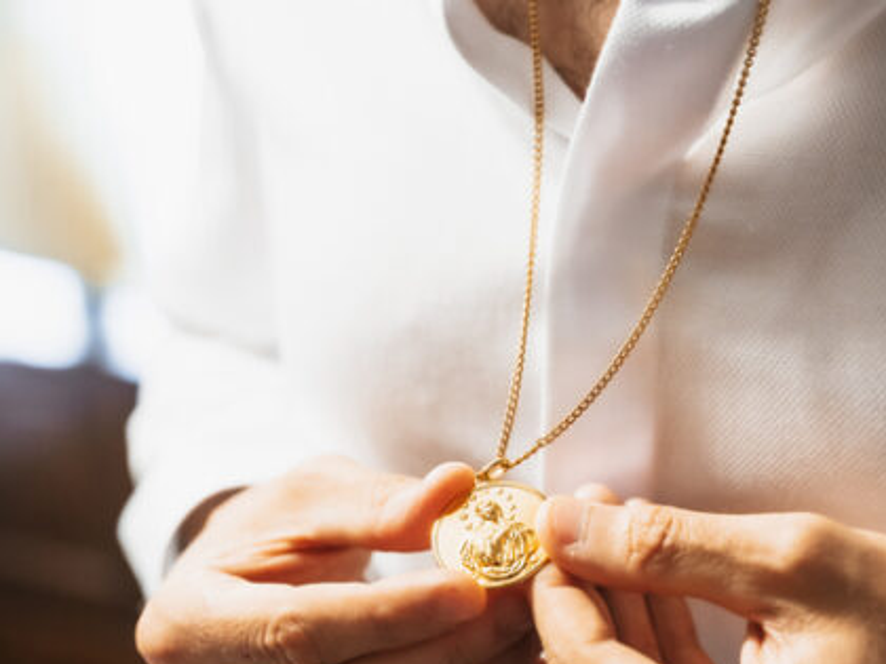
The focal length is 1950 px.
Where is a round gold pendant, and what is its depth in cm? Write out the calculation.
Pixel: (492, 534)
Endpoints: (435, 559), (543, 498)
Span in the image = √((543 - 435)² + (559 - 498)²) = 124 px
Real span ≈ 2.1 cm
Depth = focal length · real span / span in the image = 1950 · 2.1 / 124 = 33.0 cm
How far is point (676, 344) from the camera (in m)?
0.333
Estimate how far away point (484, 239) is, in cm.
34.9
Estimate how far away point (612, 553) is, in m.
0.308
